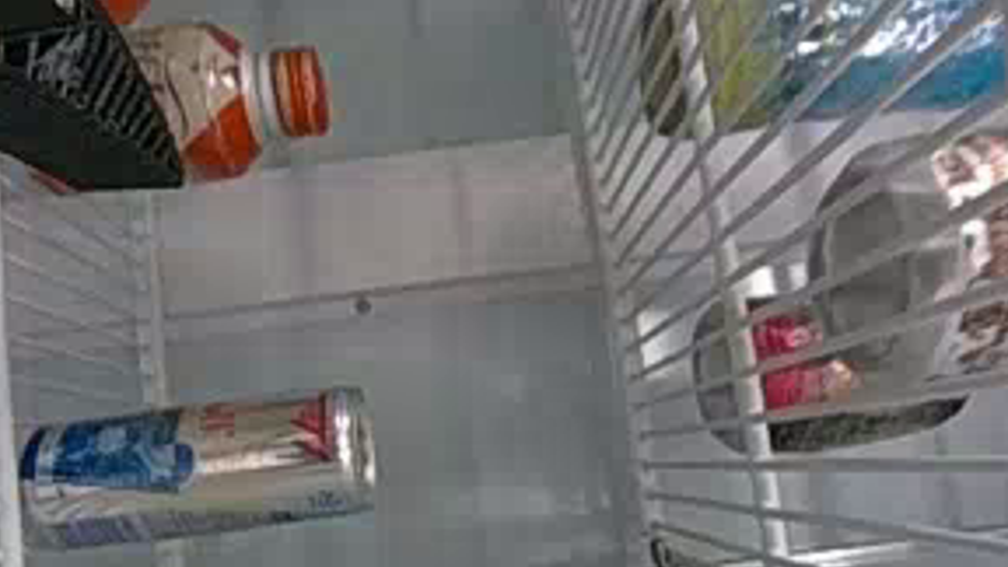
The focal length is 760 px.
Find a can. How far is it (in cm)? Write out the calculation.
Location: (215, 467)
Edges: (22, 492), (373, 448)
Apparent size = sqrt((373 - 22)**2 + (492 - 448)**2) = 354 px
True size ~ 13.5 cm
Depth = focal length * true size / apparent size = 760 * 13.5 / 354 = 29.0 cm
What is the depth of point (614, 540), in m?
0.451
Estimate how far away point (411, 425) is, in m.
0.465
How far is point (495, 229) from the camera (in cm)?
46.4
